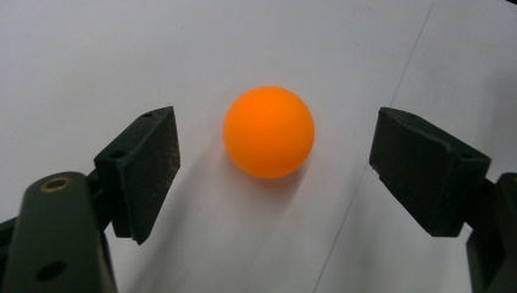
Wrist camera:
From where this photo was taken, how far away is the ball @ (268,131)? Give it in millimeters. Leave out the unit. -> 98
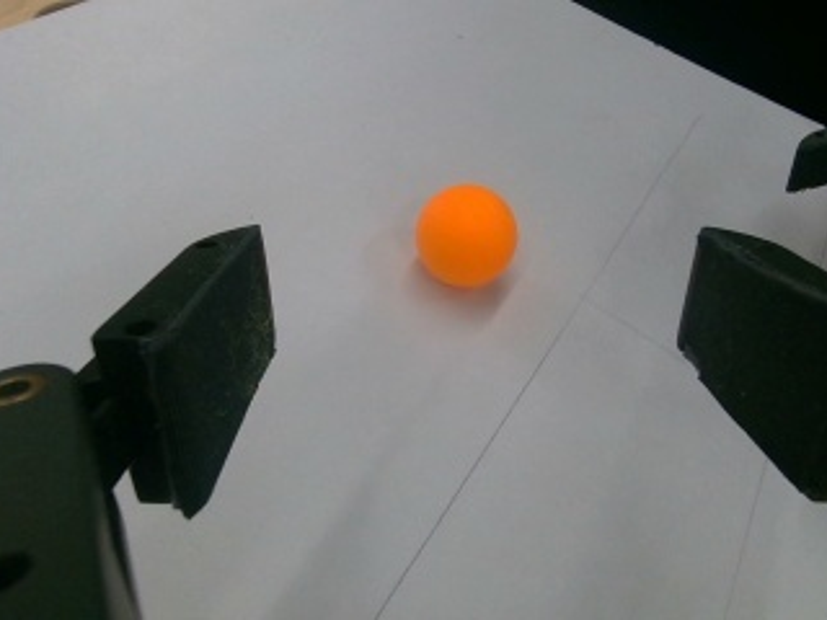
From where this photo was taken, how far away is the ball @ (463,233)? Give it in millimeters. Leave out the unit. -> 206
